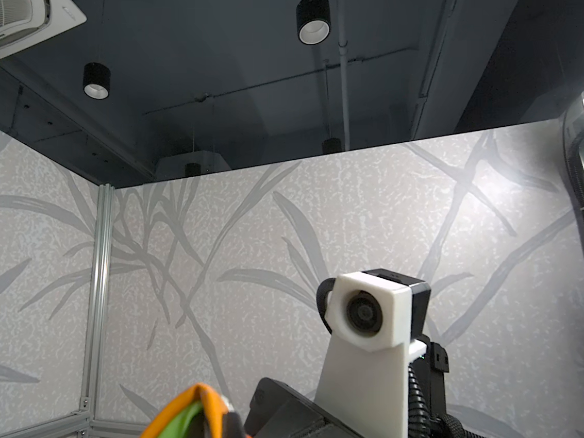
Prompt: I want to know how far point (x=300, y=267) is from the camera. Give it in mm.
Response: around 785 mm

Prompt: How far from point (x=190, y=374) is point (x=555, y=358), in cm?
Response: around 67.5 cm

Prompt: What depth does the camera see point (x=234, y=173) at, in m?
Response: around 0.865 m

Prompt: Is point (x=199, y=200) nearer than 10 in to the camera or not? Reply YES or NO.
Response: NO

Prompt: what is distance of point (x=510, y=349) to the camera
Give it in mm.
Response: around 694 mm

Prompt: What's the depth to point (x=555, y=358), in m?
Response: around 0.683 m

